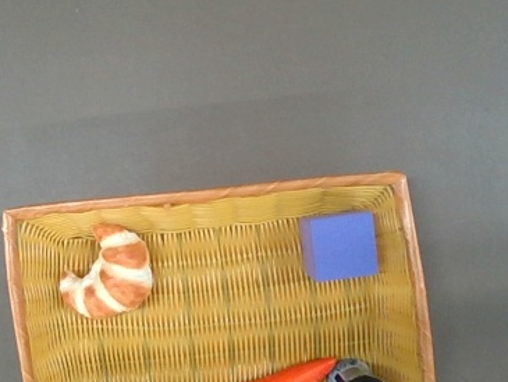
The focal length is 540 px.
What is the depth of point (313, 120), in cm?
58.0
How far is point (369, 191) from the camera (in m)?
0.53
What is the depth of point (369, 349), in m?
0.58
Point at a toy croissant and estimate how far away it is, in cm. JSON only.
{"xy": [117, 282], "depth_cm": 53.3}
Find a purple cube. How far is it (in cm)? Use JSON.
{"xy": [340, 240], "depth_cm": 51.4}
